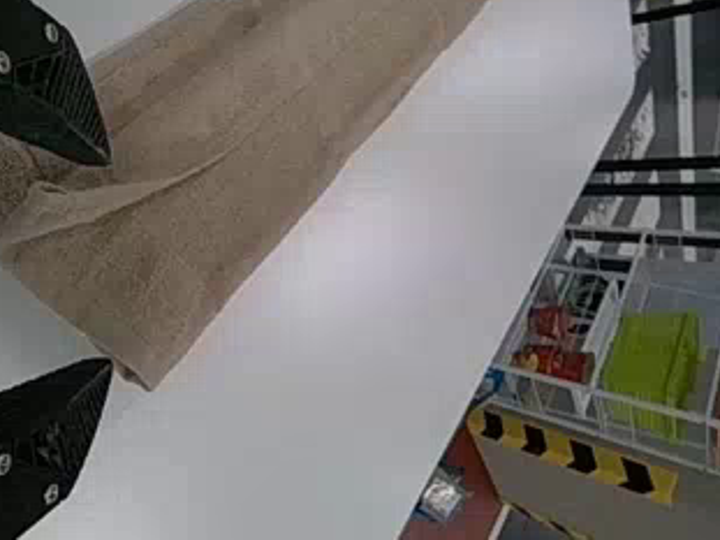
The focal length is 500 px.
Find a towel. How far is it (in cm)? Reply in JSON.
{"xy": [190, 216], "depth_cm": 29.5}
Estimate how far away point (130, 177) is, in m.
0.269
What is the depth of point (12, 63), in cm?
14.1
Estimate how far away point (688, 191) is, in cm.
212.9
